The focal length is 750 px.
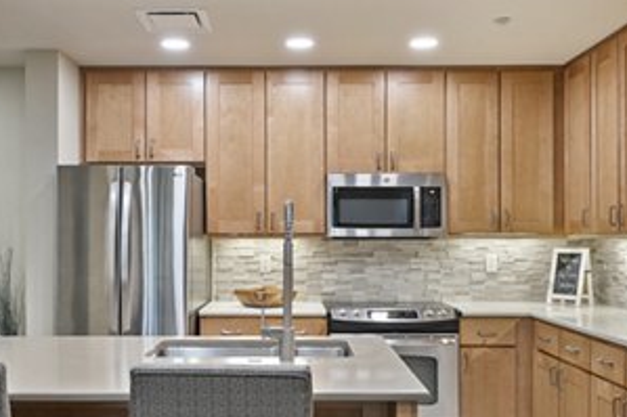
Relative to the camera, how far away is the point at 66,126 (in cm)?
431

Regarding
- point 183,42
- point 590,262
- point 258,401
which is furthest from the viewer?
point 590,262

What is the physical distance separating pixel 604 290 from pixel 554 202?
0.62 metres

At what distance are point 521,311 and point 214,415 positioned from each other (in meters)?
3.13

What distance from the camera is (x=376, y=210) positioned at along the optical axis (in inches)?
180

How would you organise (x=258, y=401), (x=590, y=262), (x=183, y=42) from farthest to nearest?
(x=590, y=262), (x=183, y=42), (x=258, y=401)

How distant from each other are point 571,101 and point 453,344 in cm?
163

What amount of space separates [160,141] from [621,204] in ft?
8.65

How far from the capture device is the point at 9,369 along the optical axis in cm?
227

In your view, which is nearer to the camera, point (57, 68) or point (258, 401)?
point (258, 401)

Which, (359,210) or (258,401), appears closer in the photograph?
(258,401)

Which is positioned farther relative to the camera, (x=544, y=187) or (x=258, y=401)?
(x=544, y=187)

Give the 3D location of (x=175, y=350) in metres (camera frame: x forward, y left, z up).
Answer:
(2.81, 0.53, -0.54)

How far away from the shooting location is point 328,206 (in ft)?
15.0

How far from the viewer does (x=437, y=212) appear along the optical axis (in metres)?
4.60

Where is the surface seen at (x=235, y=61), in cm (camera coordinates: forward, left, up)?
(455, 47, 88)

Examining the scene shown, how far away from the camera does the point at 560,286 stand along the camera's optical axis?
4810mm

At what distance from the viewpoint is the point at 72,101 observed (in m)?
4.45

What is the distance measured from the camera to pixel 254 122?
4.64 meters

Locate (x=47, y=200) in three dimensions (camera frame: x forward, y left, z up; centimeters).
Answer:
(415, 149, 5)

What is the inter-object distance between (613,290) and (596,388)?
125 centimetres

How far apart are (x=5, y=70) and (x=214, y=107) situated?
1.35 meters

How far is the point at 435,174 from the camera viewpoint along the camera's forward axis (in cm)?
465
